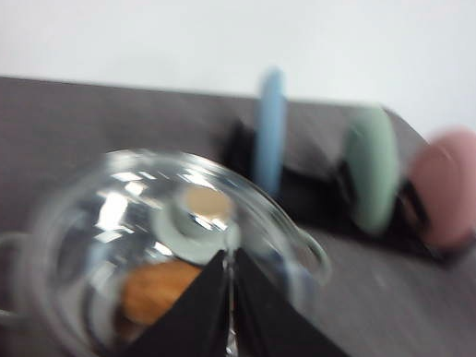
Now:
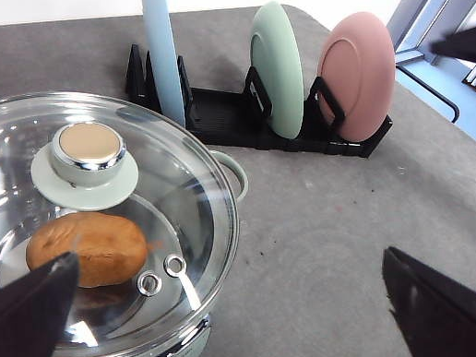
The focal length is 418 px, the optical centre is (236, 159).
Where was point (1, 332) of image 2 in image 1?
on the gripper
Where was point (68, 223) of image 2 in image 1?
[165, 270]
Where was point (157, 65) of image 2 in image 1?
[262, 146]
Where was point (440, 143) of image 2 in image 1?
out of view
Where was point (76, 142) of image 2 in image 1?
[194, 199]
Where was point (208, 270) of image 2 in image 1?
hidden
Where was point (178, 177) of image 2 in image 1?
[263, 248]
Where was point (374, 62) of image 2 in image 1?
[470, 180]
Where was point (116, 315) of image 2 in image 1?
out of view
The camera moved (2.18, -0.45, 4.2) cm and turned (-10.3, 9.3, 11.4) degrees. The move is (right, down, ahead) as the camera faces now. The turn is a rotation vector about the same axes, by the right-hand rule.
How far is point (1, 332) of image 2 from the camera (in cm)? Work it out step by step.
Same point in image 1: it moves with the camera, so can't triangulate
Depth ≈ 8.4 cm
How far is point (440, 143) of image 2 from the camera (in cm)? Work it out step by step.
Same point in image 1: out of view, so can't triangulate
Depth ≈ 84.4 cm
